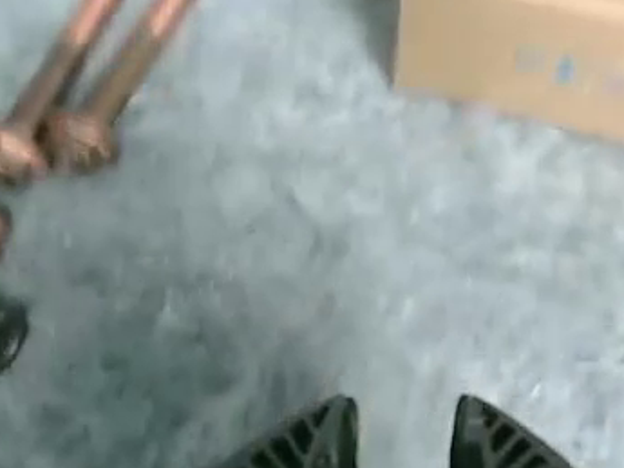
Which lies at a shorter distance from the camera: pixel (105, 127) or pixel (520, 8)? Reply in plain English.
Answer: Of pixel (105, 127) and pixel (520, 8), the shallower in depth is pixel (520, 8).
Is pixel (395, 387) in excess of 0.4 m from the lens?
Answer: No.
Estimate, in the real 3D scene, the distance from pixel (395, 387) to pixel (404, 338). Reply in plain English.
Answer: Pixel (395, 387) and pixel (404, 338) sit about 0.013 m from each other.
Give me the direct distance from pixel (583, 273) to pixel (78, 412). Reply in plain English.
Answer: Measured in 3D, the distance from pixel (583, 273) to pixel (78, 412) is 0.129 m.
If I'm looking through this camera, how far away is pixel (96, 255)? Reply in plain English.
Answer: Measured from the camera, pixel (96, 255) is 0.215 m away.
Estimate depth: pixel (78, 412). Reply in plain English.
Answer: From the lens, pixel (78, 412) is about 0.196 m away.
